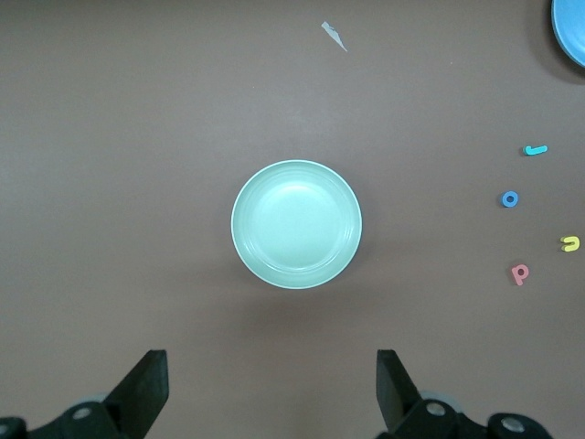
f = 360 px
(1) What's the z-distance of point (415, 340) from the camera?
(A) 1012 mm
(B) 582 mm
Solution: B
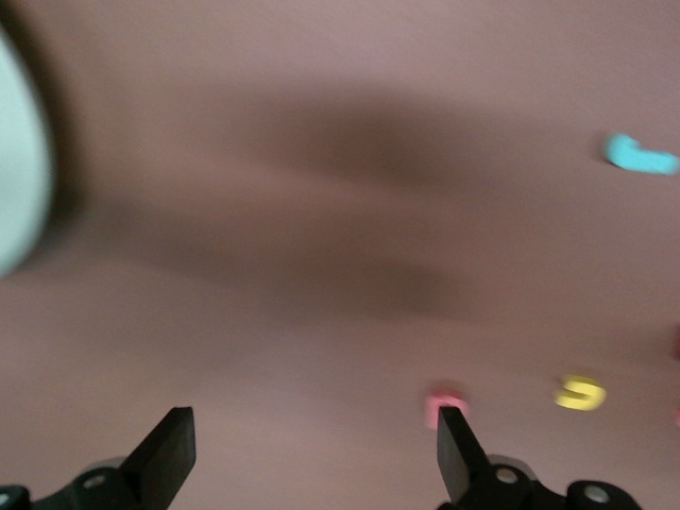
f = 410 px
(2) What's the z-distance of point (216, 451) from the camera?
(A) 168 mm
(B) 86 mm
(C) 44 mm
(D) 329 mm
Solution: D
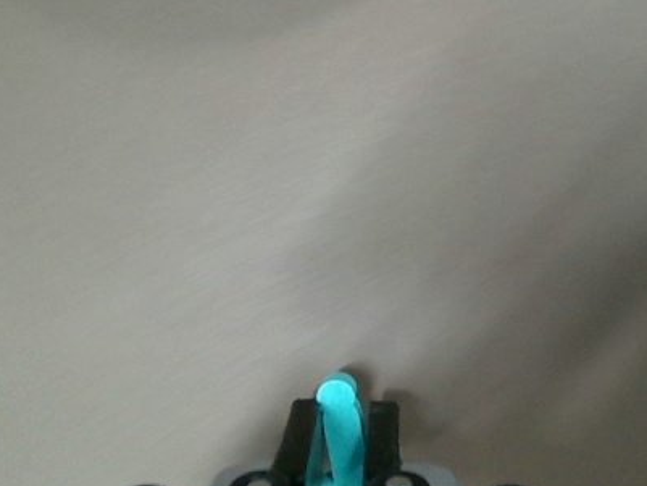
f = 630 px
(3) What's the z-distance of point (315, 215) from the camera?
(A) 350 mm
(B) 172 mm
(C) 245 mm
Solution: B
